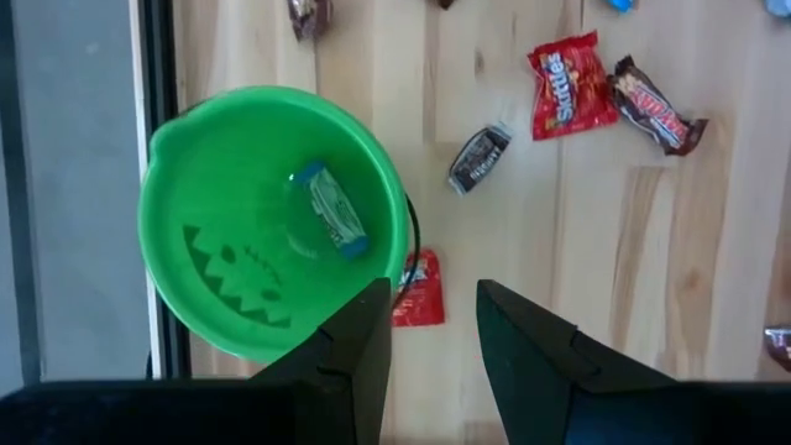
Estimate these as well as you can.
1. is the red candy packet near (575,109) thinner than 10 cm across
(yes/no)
Yes
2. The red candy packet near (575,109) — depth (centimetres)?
Its depth is about 33.2 cm.
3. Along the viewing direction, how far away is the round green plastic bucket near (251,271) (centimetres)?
The depth is 32.2 cm.
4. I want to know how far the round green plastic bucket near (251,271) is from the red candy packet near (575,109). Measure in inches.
Estimated: 11.7 in.
